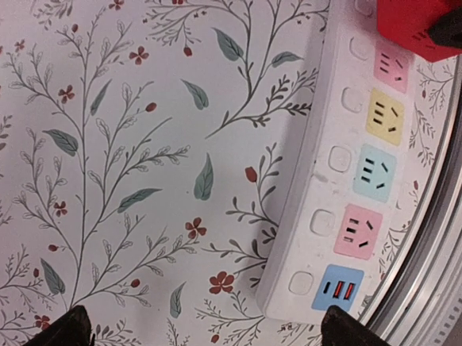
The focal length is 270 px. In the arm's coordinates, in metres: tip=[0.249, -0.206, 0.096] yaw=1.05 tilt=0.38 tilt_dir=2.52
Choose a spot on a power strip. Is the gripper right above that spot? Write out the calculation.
Power strip: pixel (343, 196)
Spot straight below the gripper: (201, 252)
Gap right in the image ≈ 0.091 m
Gap up in the image ≈ 0.043 m
Image right, in the arm's axes = (cos(yaw), sin(yaw)) = (cos(1.05), sin(1.05)) = (0.498, 0.867)
Image up, in the arm's axes = (-sin(yaw), cos(yaw)) = (-0.867, 0.498)
Move = gap right * image right + gap up * image up = 0.091 * (0.498, 0.867) + 0.043 * (-0.867, 0.498) = (0.008, 0.100) m
Goal = tip + move = (0.249, -0.206) + (0.008, 0.100) = (0.257, -0.106) m
Length of the move = sqrt(0.008^2 + 0.100^2) = 0.100 m
Lined up (within 0.02 m)? 0.100 >= 0.02, so no
